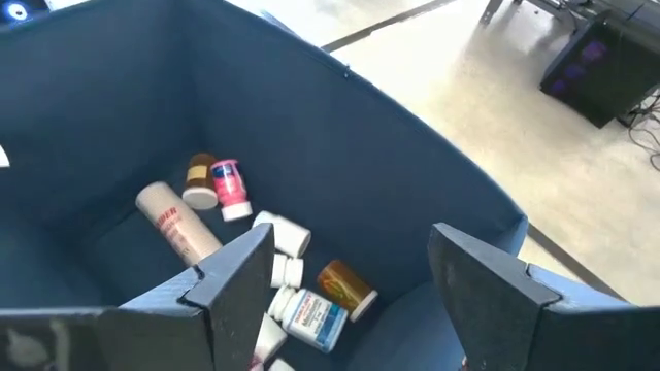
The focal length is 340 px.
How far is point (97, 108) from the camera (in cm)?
33.4
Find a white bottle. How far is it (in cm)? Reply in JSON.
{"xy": [312, 317], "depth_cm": 37.2}
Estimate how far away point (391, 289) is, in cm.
38.7
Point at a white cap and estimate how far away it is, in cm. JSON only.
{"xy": [239, 210], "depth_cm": 43.7}
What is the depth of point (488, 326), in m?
0.076
